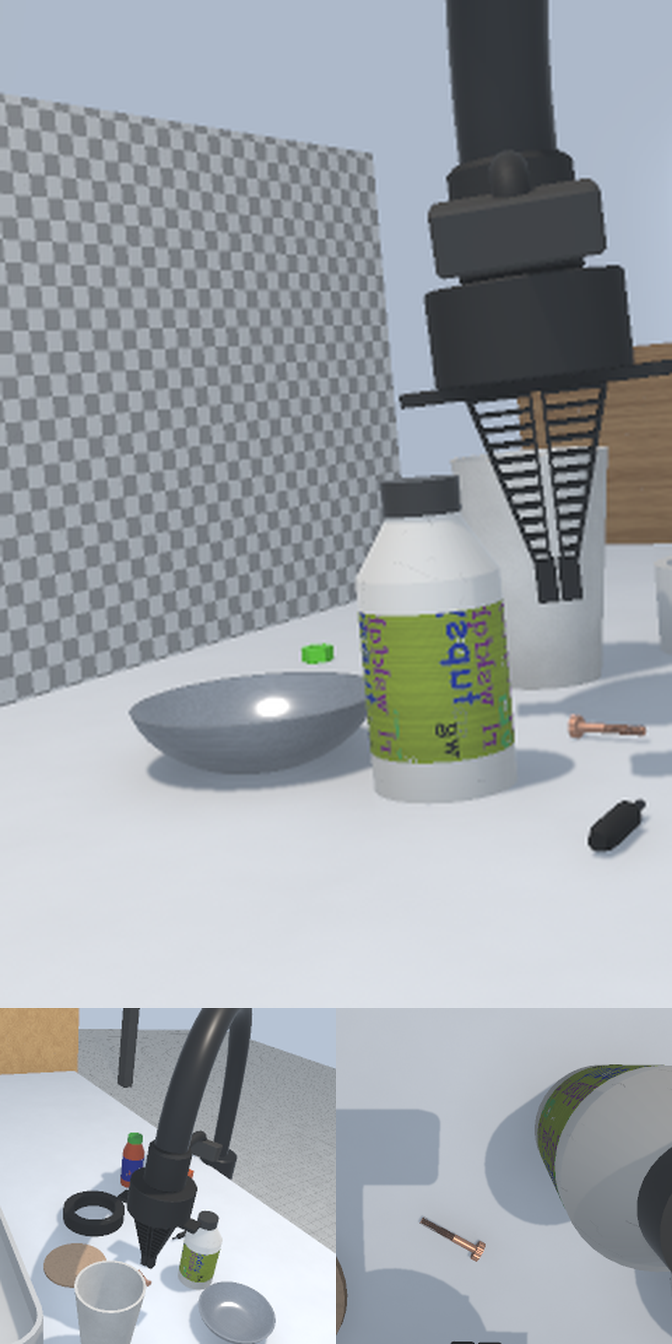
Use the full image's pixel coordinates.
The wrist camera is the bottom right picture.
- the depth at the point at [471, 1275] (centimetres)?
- 20.8 centimetres
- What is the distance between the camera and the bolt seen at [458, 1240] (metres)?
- 0.196 metres
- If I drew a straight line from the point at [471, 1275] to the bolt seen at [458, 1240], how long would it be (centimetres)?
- 2.3 centimetres
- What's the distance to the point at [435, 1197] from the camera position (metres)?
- 0.198 metres
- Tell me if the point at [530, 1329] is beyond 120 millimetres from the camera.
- yep
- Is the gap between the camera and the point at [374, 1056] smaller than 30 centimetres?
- yep
